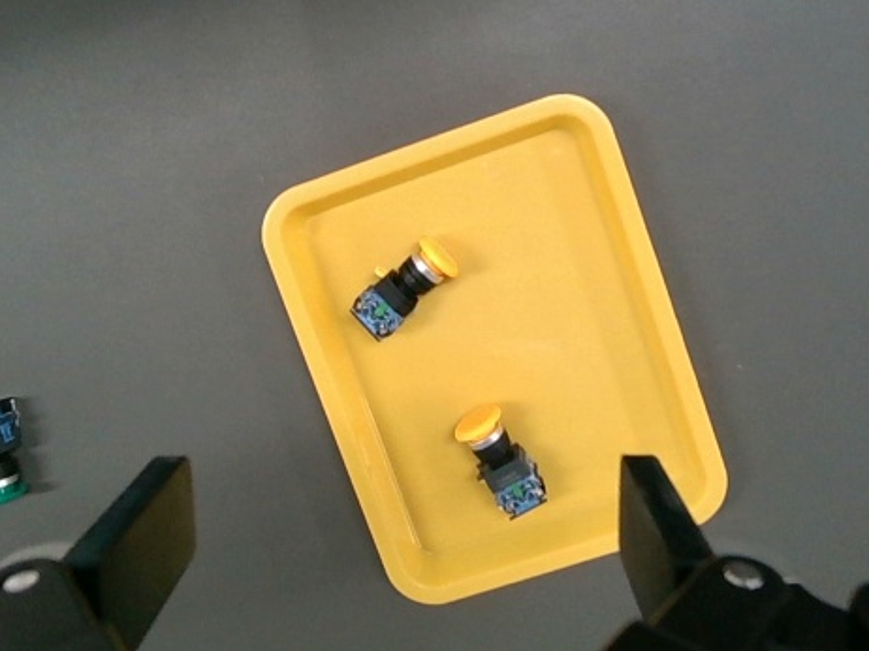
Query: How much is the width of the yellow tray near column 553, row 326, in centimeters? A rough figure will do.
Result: 26 cm.
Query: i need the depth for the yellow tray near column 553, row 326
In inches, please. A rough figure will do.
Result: 22 in.
